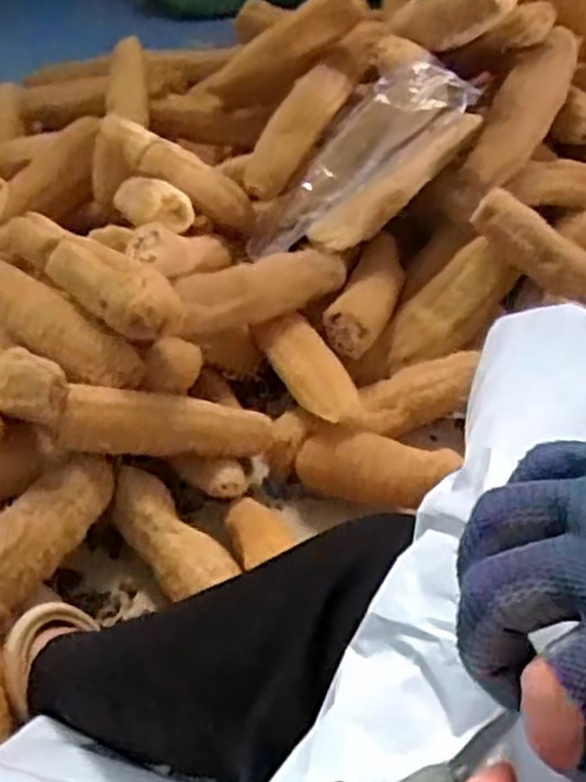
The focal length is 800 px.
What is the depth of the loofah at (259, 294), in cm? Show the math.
Edges: (182, 312), (346, 271)
Real size ≈ 19.7 cm
Size in pixels = √((346 - 182)² + (312 - 271)²) = 169 px
Depth = focal length × real size / size in pixels = 800 × 19.7 / 169 = 93.3 cm
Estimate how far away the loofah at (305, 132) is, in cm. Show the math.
Edges: (338, 67), (250, 196)
Real size ≈ 20.2 cm
Size in pixels = √((338 - 250)² + (196 - 67)²) = 156 px
Depth = focal length × real size / size in pixels = 800 × 20.2 / 156 = 103.6 cm
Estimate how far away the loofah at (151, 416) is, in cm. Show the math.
Edges: (59, 417), (273, 441)
Real size ≈ 21.6 cm
Size in pixels = √((273 - 59)² + (441 - 417)²) = 215 px
Depth = focal length × real size / size in pixels = 800 × 21.6 / 215 = 80.4 cm
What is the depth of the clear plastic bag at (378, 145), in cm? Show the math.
Edges: (247, 249), (460, 77)
Real size ≈ 34.0 cm
Size in pixels = √((460 - 247)² + (249 - 77)²) = 274 px
Depth = focal length × real size / size in pixels = 800 × 34.0 / 274 = 99.3 cm
